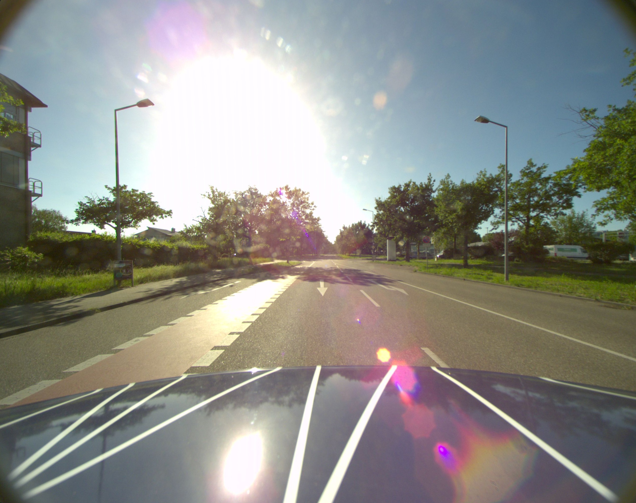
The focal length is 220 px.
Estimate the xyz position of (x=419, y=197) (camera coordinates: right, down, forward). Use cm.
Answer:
(1199, -676, 2667)

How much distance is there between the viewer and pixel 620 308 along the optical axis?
6.97 m

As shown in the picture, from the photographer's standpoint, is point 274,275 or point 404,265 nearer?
point 274,275

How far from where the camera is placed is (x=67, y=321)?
19.0 ft

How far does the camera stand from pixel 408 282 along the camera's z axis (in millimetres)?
13148

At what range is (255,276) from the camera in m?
16.9

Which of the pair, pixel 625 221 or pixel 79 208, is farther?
pixel 79 208

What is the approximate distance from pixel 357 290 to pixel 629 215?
971cm

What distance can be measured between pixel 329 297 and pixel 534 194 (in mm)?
24159

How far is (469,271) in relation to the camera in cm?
1631

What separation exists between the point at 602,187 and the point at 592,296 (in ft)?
12.8

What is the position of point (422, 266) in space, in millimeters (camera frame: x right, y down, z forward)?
(10838, 1334, 23509)

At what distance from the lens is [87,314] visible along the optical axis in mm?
6393

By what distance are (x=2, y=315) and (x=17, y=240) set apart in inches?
564

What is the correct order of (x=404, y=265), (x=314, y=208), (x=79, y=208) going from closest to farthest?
(x=79, y=208)
(x=404, y=265)
(x=314, y=208)

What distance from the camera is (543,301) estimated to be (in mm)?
8158

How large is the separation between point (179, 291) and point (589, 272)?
2549 centimetres

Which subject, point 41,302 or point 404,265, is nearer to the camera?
point 41,302

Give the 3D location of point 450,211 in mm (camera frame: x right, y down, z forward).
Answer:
(10417, -3388, 17746)

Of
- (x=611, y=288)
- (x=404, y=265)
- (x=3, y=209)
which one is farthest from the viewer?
(x=404, y=265)

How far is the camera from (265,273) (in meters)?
19.8

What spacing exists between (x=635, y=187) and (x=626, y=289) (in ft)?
14.1

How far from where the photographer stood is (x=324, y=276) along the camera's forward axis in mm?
16107
